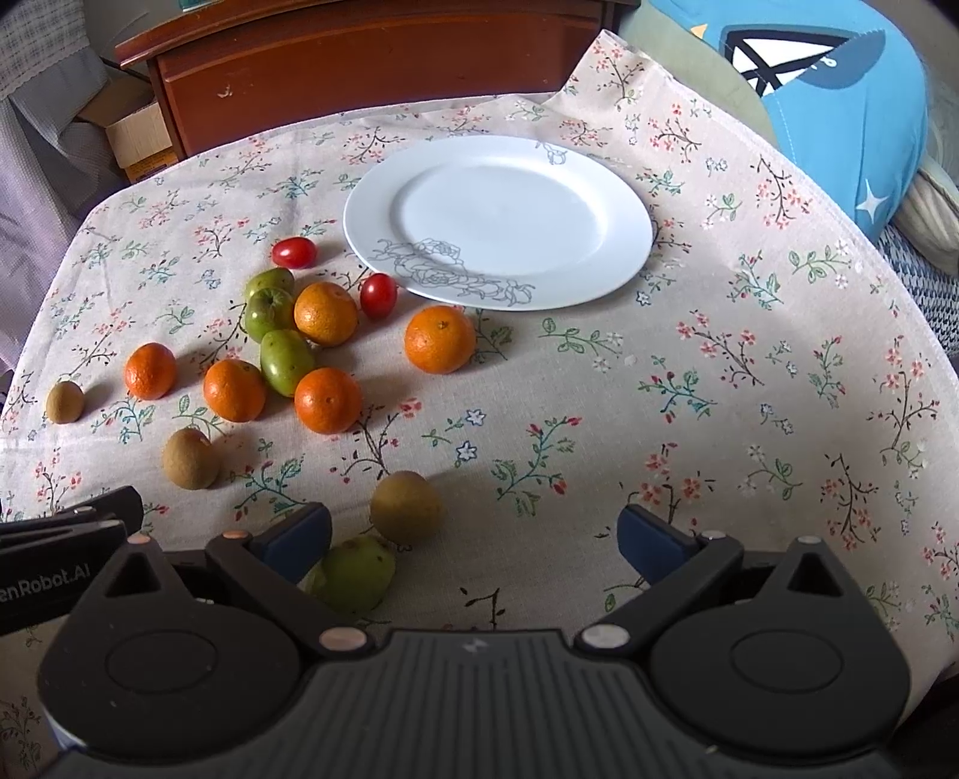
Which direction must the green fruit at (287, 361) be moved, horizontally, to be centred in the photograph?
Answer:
Right
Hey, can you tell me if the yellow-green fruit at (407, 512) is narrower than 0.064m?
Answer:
Yep
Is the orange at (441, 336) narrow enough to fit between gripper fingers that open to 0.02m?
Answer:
Nope
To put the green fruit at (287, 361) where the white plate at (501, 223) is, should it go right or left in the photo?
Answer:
Right
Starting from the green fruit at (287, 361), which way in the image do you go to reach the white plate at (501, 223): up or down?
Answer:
Up
